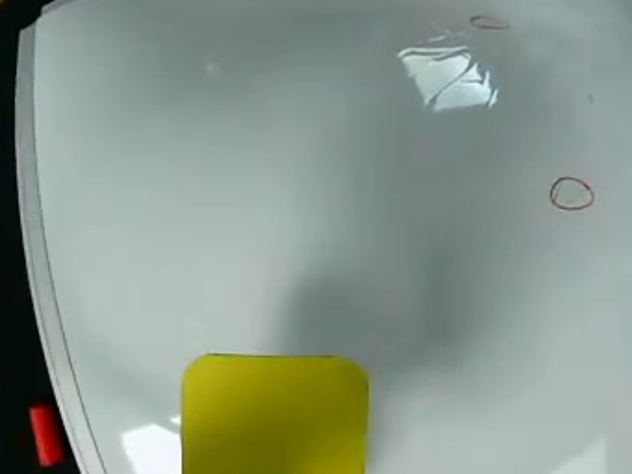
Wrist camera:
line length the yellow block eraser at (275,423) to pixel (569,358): 21.9 cm
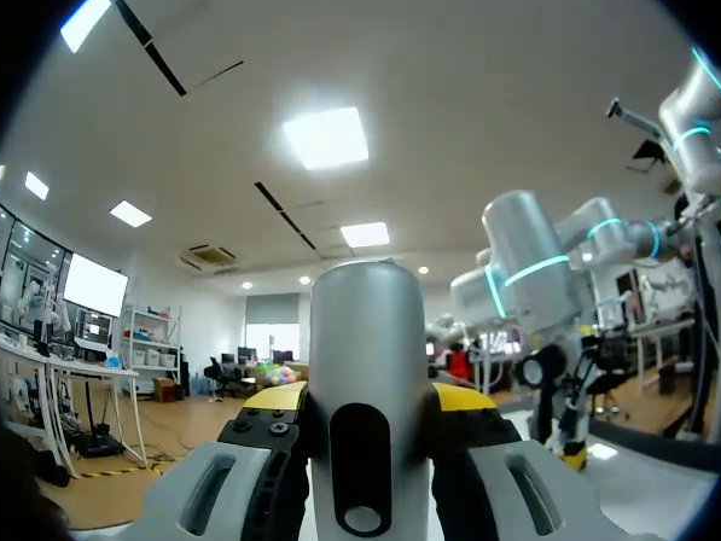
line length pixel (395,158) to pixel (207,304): 520.1 cm
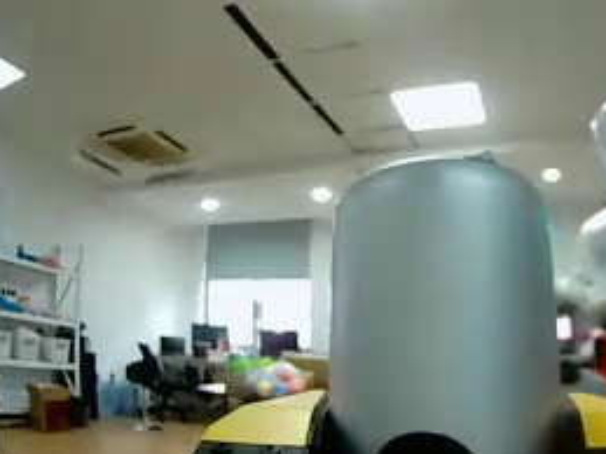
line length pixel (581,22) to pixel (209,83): 244.6 cm
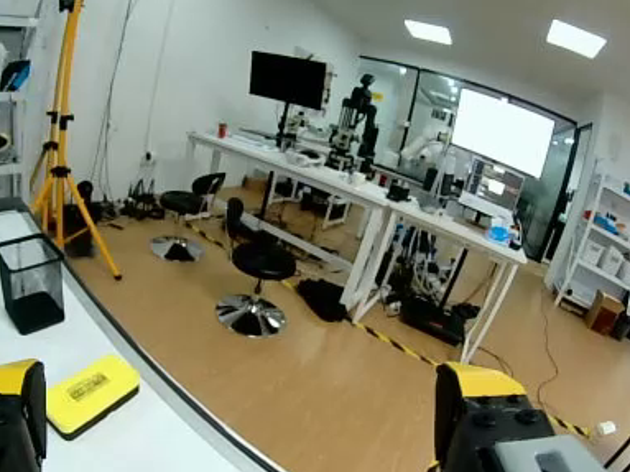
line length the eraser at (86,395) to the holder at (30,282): 15.2 cm
